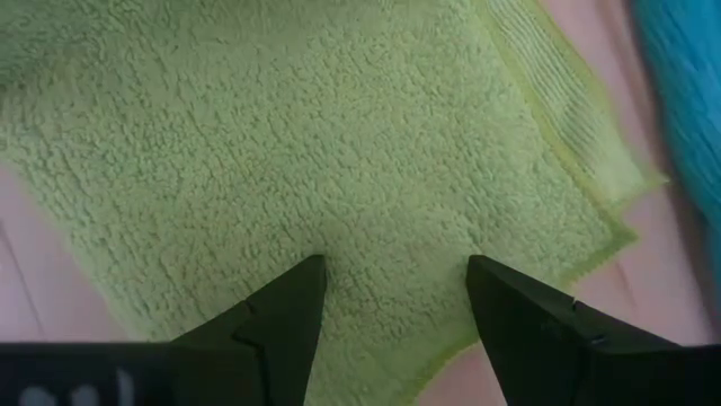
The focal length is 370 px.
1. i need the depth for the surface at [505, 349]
3.3 inches
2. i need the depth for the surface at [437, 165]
4.6 inches
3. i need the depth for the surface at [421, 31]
4.6 inches
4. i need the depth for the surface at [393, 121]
4.6 inches
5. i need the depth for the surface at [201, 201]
4.3 inches
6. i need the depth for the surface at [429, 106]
4.6 inches
